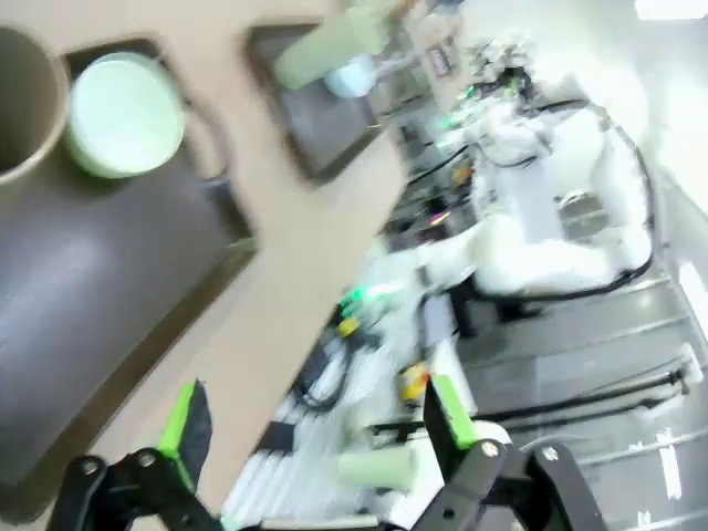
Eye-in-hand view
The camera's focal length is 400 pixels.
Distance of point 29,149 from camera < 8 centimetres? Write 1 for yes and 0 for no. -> 0
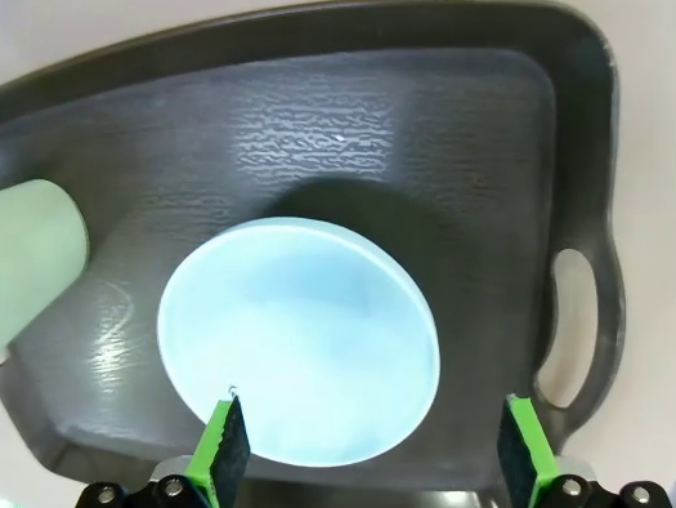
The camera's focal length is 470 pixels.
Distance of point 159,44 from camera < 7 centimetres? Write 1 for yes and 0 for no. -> 0
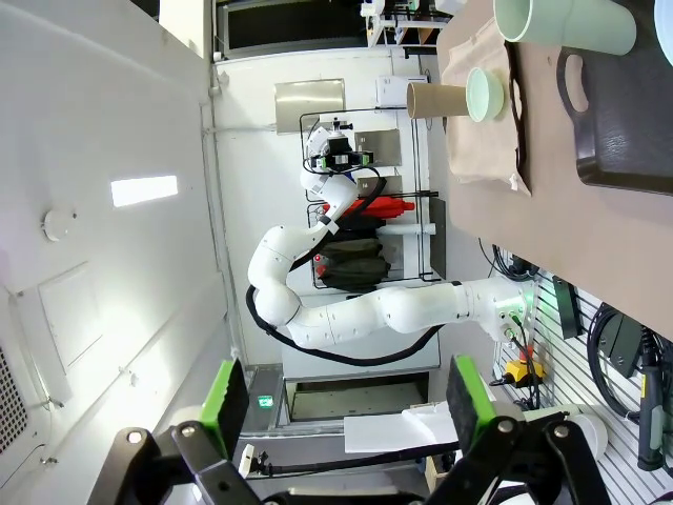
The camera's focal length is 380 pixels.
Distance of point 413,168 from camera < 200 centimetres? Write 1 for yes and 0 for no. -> 0
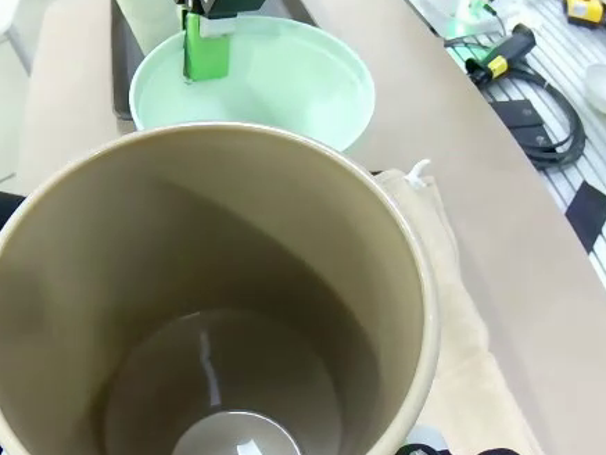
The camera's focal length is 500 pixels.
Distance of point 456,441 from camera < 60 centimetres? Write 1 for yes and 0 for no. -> 1
